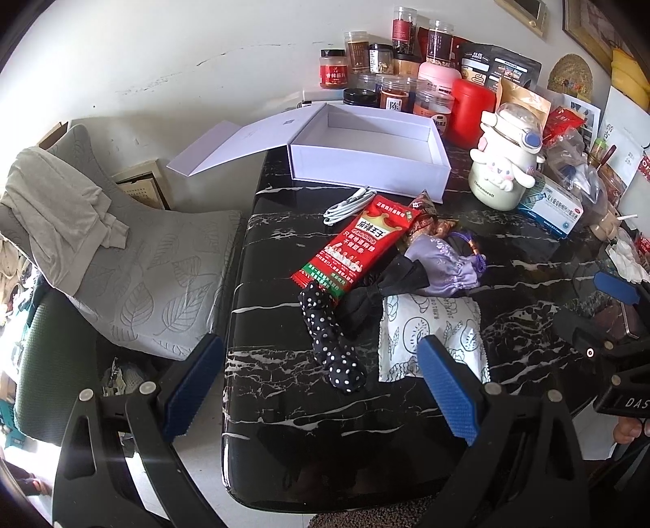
1. please estimate depth for the point at x=258, y=337
(in centimetres)
21.7cm.
2. Which of the point at x=306, y=347 and the point at x=295, y=60 is the camera farther from?
The point at x=295, y=60.
3. What's the z-distance of the point at x=494, y=325 from the camera, in centimetres?
21.2cm.
4. From this vantage point, how far off is the point at x=283, y=404, in centimetres?
17.9cm.
5. Please report the distance between the lens and the point at x=410, y=394. (in centimetres)
18.0cm.
6. Could you estimate how far the point at x=288, y=357 is from the camera, in centimetres?
20.5cm.
